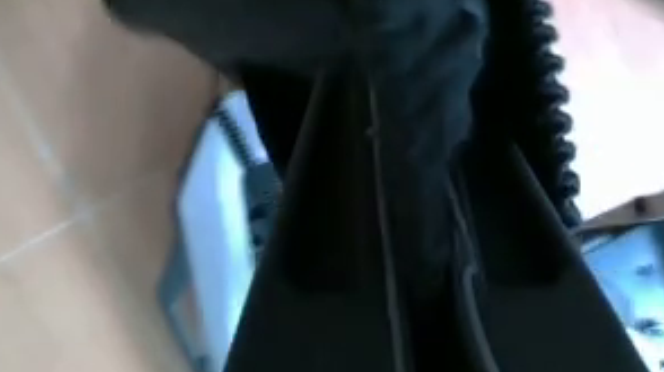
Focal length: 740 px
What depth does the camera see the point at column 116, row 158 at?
48.7 in
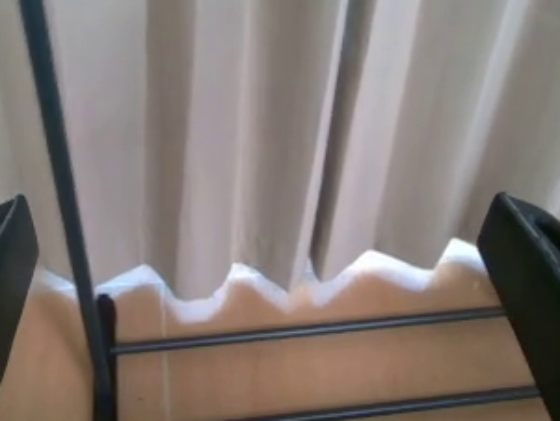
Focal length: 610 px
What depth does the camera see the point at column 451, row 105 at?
38.6 in
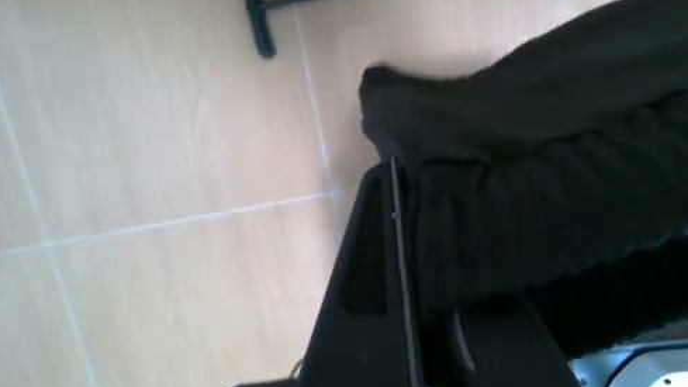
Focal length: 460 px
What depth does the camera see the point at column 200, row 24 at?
48.5 in
